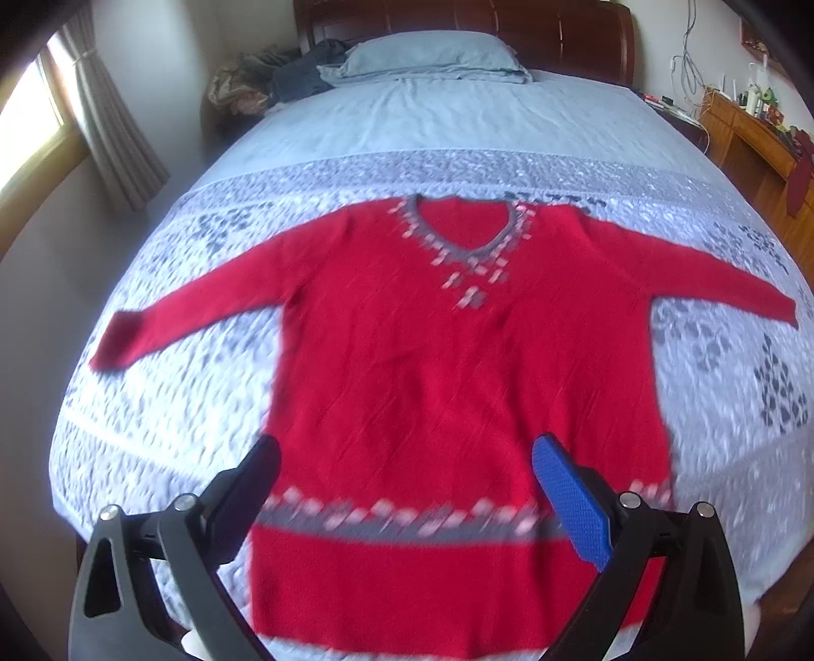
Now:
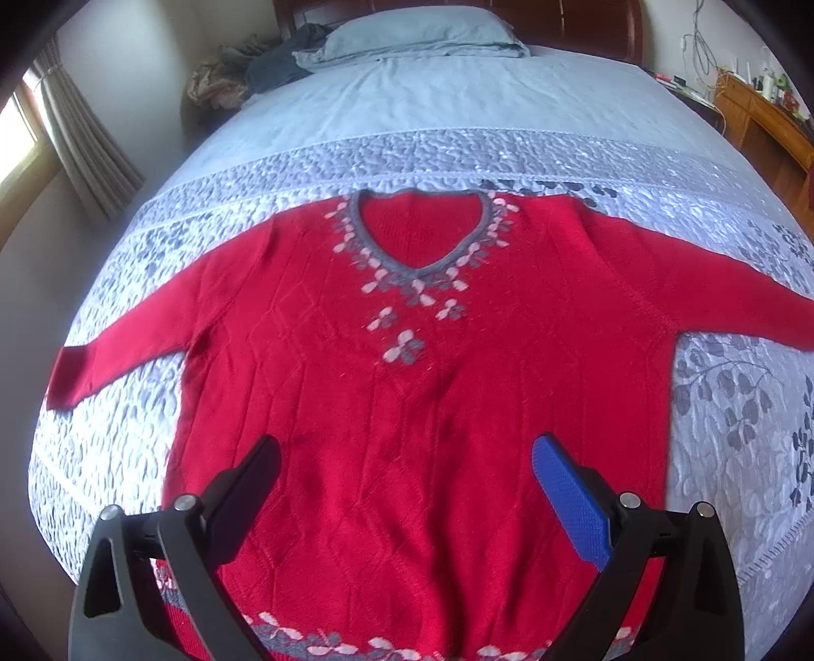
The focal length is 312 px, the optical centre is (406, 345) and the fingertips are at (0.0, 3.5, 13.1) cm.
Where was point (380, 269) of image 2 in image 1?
[443, 249]
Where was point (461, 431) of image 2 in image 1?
[518, 347]
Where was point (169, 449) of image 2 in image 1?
[268, 381]
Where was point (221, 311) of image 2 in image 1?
[311, 274]
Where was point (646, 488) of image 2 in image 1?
[641, 390]
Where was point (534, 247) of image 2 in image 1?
[549, 239]
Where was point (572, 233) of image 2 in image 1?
[575, 231]
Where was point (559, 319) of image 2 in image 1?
[571, 283]
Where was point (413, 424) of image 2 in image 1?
[487, 343]
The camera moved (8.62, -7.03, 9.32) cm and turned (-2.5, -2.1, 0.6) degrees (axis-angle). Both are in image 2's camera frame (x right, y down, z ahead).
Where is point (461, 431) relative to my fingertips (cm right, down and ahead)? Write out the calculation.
Same point in image 1: (518, 347)
Lens distortion: small
With the camera's turn undone = (518, 347) rotated by (2.5, 2.1, -0.6) degrees = (531, 332)
Shift in y = 332 - 431 = -99 px
Pixels from centre = 332 - 345 = -13 px
Depth = (focal length × move down - pixels from centre × move ahead) / shift = (312 × (-7.03) - (-13) × 9.32) / (-99) = (-2193.36 - (-121.16)) / (-99) = -2072.2 / (-99) = 20.9 cm
Right of the camera ≈ 3.9 cm
Down from the camera ≈ 6.0 cm
Offset = (right, down, depth) - fingertips = (3.9, 6.0, 20.9) - (0.0, 3.5, 13.1) = (3.9, 2.5, 7.8) cm
Is that point where the fingertips would close? no
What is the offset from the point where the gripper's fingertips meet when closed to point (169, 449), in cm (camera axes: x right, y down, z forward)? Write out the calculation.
Same point in image 1: (268, 381)
Lens distortion: too large to triangulate
Depth by eye ≈ 21.5 cm
Right of the camera ≈ -21.9 cm
Down from the camera ≈ 9.6 cm
Offset = (right, down, depth) - fingertips = (-21.9, 9.6, 21.5) - (0.0, 3.5, 13.1) = (-21.9, 6.1, 8.4) cm
Is that point where the fingertips would close? no
